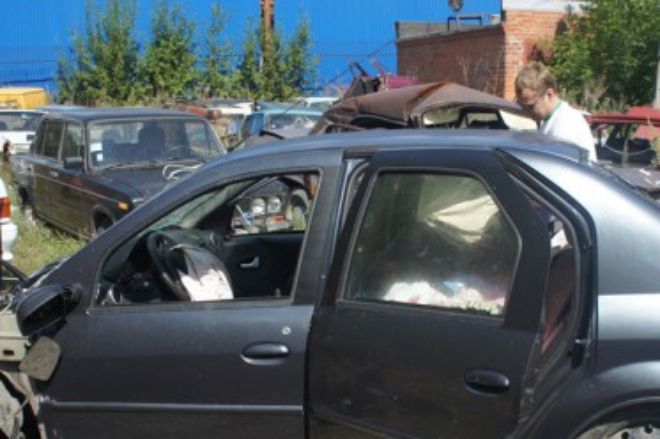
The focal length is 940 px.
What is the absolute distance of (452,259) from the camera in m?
3.63

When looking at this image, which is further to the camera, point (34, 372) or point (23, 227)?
point (23, 227)

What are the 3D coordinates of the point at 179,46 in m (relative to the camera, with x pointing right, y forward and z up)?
(-5.18, 33.13, 5.94)

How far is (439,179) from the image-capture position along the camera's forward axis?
3670 millimetres

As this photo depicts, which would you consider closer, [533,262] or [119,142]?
[533,262]

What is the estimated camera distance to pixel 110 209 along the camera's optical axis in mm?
9320

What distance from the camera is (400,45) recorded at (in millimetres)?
28096

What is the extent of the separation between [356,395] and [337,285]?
0.44m

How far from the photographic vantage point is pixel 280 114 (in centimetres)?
1691

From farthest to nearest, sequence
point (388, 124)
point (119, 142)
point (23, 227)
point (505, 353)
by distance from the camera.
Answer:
point (23, 227), point (119, 142), point (388, 124), point (505, 353)

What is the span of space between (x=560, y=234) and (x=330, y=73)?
31.6 m

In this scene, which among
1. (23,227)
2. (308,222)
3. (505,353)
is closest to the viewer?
(505,353)

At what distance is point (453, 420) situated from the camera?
331 cm

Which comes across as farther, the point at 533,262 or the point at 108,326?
the point at 108,326

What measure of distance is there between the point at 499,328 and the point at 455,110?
5.07 m

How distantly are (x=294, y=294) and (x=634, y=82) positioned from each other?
1941 cm

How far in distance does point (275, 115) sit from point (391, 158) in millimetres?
13430

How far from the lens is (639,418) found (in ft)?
11.5

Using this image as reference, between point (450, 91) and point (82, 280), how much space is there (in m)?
4.77

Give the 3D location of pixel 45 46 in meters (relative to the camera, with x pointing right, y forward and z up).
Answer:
(-10.48, 35.56, 6.33)

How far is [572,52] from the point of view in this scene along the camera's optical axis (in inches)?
879

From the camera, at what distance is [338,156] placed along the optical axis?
13.1 feet

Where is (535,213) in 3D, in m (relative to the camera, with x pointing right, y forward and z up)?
(0.73, 3.32, 0.02)
